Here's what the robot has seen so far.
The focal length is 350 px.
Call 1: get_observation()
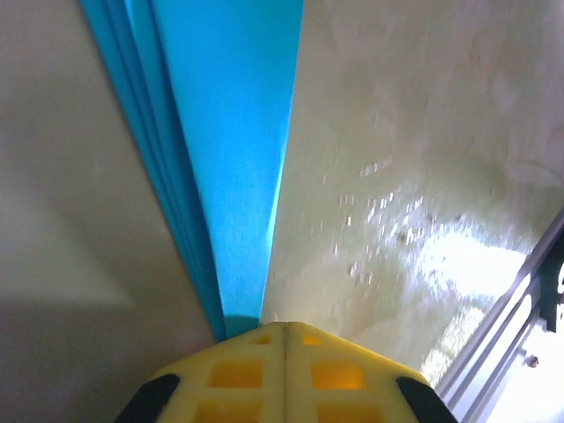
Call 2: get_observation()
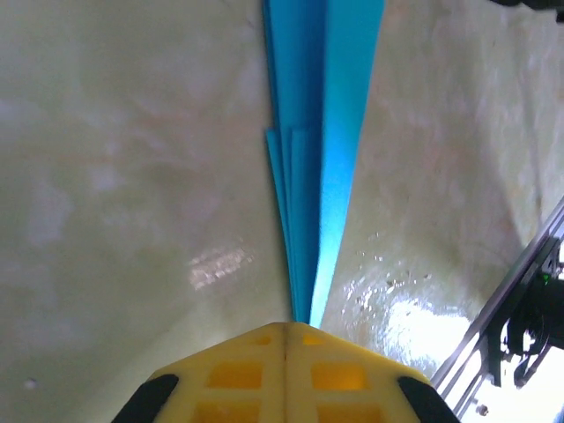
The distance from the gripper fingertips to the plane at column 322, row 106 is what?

76mm.

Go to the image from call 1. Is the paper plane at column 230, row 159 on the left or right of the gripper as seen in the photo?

Left.

